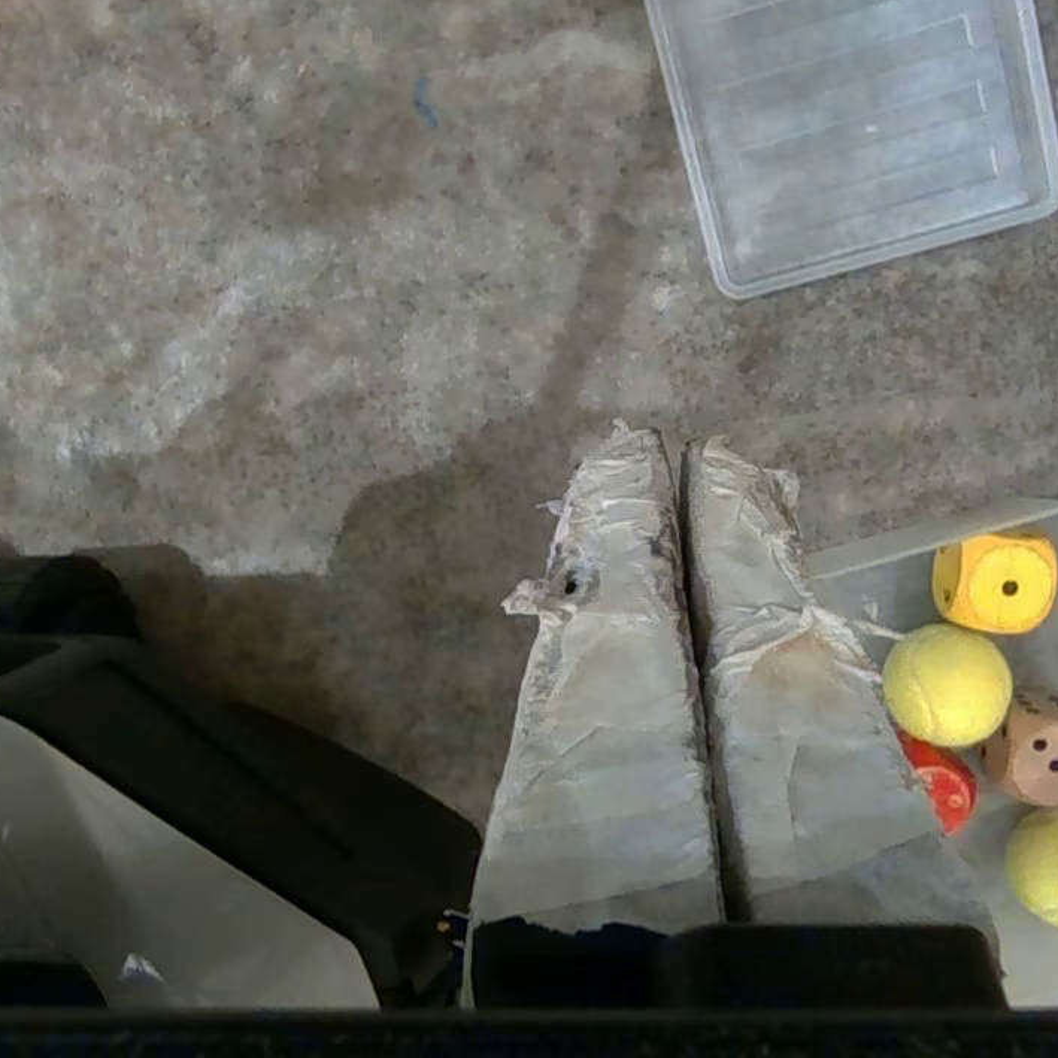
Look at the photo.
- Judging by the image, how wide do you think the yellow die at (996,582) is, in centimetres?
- around 6.1 centimetres
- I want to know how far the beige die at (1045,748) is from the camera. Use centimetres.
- around 51.0 centimetres
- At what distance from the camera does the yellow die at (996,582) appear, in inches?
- around 19.1 inches
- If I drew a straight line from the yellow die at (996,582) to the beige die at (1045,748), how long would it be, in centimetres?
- around 10.0 centimetres
